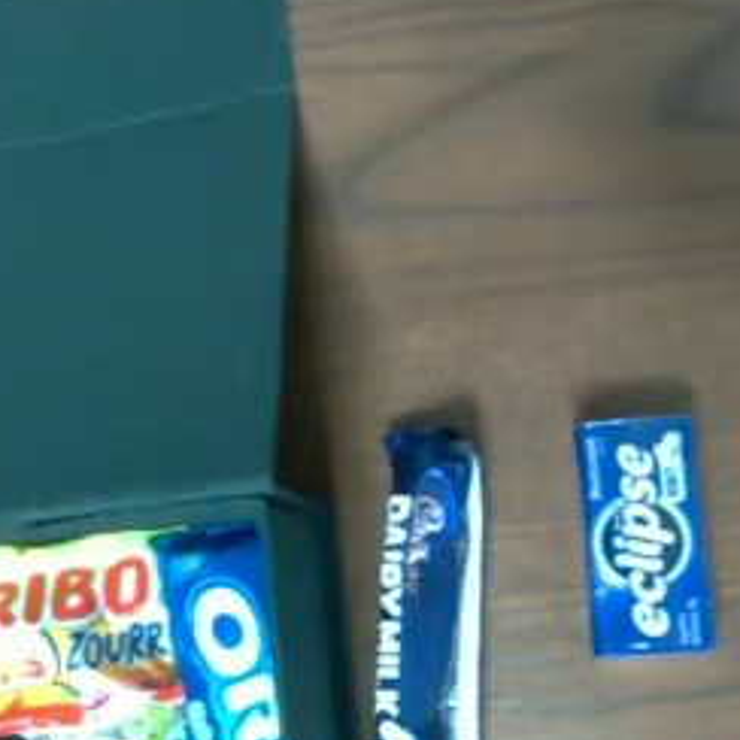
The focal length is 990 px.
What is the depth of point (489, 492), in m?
0.353
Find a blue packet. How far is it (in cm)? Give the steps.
Location: (432, 544)
Edges: (378, 651), (478, 655)
Apparent size = sqrt((478 - 378)**2 + (655 - 651)**2) = 100 px
Physical size ~ 3.5 cm
Distance = focal length * physical size / apparent size = 990 * 3.5 / 100 = 34.6 cm
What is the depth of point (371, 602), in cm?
35.4
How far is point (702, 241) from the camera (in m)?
0.352
